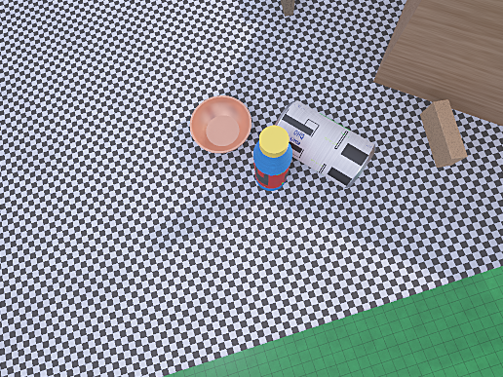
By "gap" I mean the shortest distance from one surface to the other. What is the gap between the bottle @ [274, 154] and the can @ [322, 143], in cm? 0.9 cm.
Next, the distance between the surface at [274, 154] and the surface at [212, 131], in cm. 16.8 cm.
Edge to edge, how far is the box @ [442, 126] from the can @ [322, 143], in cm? 9.0 cm.
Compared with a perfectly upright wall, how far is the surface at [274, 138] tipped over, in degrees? 90°.
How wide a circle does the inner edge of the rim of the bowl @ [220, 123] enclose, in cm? 8.1 cm.
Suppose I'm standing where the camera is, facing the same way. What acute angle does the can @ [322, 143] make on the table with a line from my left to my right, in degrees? 34°.
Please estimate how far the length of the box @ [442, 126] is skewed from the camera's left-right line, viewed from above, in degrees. 81°.
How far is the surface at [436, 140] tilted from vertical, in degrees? 0°.
